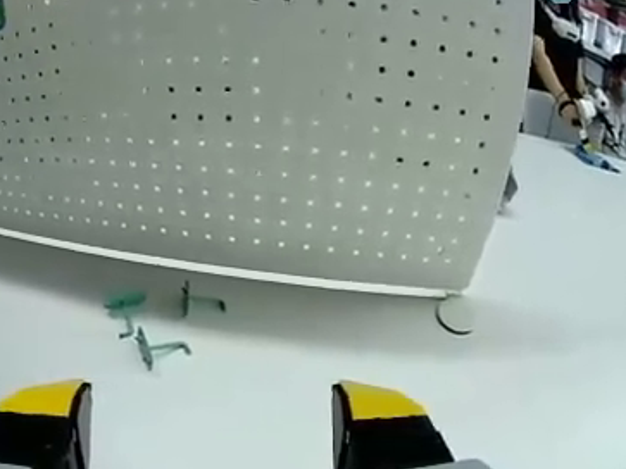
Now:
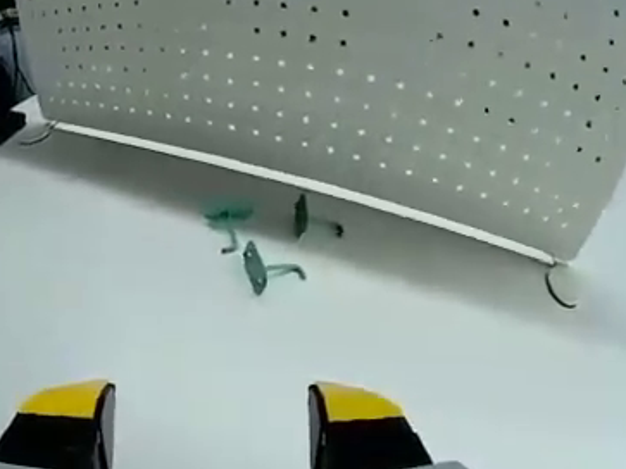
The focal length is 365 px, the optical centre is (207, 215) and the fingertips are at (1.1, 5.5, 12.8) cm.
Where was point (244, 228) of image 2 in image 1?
[138, 313]
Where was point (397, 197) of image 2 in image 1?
[282, 266]
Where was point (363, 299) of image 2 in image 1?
[244, 364]
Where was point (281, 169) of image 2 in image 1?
[173, 256]
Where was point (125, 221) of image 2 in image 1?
[40, 315]
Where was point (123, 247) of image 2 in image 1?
[39, 338]
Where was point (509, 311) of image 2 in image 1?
[400, 349]
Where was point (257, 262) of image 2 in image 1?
[145, 345]
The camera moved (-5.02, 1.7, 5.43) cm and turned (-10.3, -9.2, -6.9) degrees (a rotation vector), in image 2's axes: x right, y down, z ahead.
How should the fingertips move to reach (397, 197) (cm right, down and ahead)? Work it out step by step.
In image 1: (282, 266)
Lens distortion: too large to triangulate
Depth: about 31.5 cm
Right of the camera: about 18.1 cm
Down from the camera: about -1.7 cm
Offset = (right, down, depth) - fingertips = (18.1, -1.7, 31.5) - (1.1, 5.5, 12.8) = (17.0, -7.2, 18.7) cm
Would closing now pinch that exact spot? no
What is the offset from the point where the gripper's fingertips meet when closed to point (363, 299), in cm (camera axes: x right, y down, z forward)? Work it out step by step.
In image 1: (244, 364)
Lens distortion: too large to triangulate
Depth: about 25.5 cm
Right of the camera: about 11.8 cm
Down from the camera: about 6.4 cm
Offset = (right, down, depth) - fingertips = (11.8, 6.4, 25.5) - (1.1, 5.5, 12.8) = (10.7, 0.9, 12.7) cm
Would closing now pinch that exact spot? no
